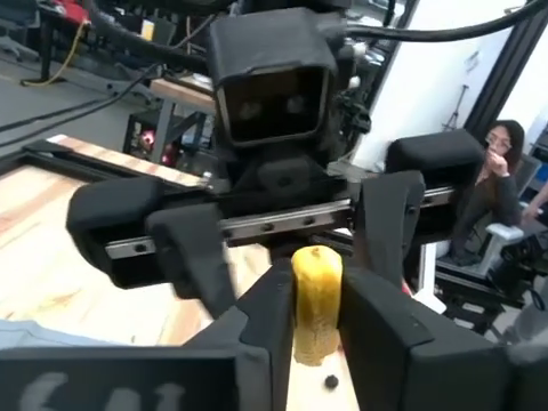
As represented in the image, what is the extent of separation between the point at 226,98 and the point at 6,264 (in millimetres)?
412

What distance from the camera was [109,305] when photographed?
41.4cm

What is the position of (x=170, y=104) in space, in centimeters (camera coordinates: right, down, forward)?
(-55.0, -53.8, 197.6)

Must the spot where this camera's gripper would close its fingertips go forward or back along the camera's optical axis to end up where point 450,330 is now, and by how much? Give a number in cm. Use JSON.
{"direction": "back", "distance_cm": 4.7}

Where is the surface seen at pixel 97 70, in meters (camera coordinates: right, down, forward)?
(-2.097, -1.607, 4.402)

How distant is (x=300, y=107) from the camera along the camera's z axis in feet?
0.509

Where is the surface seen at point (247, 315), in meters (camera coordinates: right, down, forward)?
(-0.005, 0.021, 0.070)

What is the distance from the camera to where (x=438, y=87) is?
4.320m

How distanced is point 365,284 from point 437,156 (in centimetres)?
11.2

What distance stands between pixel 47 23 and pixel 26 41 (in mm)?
644

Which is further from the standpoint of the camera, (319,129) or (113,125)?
(113,125)

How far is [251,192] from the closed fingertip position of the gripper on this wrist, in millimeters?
73

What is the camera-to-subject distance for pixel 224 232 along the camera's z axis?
0.173 m

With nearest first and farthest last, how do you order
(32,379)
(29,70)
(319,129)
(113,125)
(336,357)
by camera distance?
(32,379) → (319,129) → (336,357) → (113,125) → (29,70)

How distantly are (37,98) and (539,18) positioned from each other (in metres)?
4.170

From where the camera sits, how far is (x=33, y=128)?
2.965 m

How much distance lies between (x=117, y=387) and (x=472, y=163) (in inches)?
7.10

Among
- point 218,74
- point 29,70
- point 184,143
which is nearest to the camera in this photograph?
point 218,74

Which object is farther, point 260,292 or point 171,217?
point 171,217

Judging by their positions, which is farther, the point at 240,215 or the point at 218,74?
the point at 240,215

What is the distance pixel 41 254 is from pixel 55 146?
1.115 ft

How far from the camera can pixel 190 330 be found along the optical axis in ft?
1.378

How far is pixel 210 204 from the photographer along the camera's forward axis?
0.158m

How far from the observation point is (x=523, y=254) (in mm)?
745

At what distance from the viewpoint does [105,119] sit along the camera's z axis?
354.7 cm

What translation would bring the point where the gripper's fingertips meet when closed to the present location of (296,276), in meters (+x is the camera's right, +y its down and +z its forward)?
(-0.005, -0.002, -0.014)

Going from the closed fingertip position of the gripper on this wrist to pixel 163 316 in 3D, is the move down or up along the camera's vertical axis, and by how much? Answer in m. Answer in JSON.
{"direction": "down", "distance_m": 0.108}
